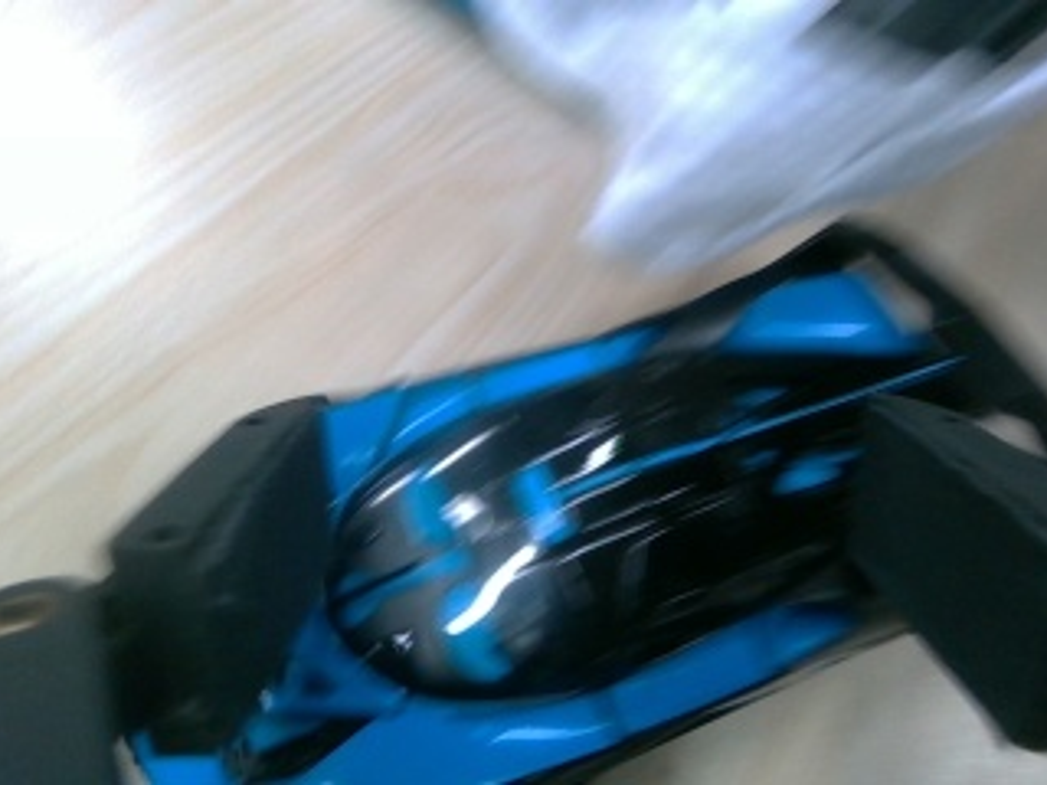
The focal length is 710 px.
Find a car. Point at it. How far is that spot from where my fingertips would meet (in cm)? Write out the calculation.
Where the fingertips would meet: at (584, 440), depth ~ 11.4 cm
Car: at (564, 574), depth ~ 9.4 cm
Ahead = object depth - fingertip depth = 9.4 - 11.4 = -2.0 cm
Right of the fingertips ~ -0.4 cm
Down from the fingertips ~ 1.7 cm
Distance = sqrt(ahead**2 + right**2 + down**2) = sqrt((-2.0)**2 + (-0.4)**2 + 1.7**2) = 2.7 cm
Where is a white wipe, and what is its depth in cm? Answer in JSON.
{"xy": [777, 116], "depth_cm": 8.8}
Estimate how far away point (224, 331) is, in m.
0.15
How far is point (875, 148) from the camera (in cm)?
8.8
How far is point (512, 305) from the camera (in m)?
0.16
